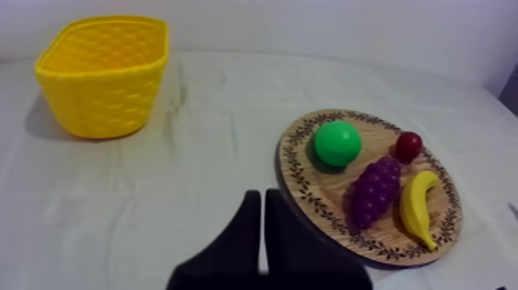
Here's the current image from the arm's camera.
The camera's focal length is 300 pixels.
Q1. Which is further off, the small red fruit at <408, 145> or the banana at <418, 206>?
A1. the small red fruit

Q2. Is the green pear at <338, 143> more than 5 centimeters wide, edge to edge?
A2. yes

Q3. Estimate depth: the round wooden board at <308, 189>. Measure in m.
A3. 0.391 meters

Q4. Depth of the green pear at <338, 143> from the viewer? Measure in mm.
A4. 408 millimeters

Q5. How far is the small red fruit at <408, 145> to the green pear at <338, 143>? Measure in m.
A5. 0.157 meters

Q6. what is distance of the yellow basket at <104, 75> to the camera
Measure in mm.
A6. 316 millimeters

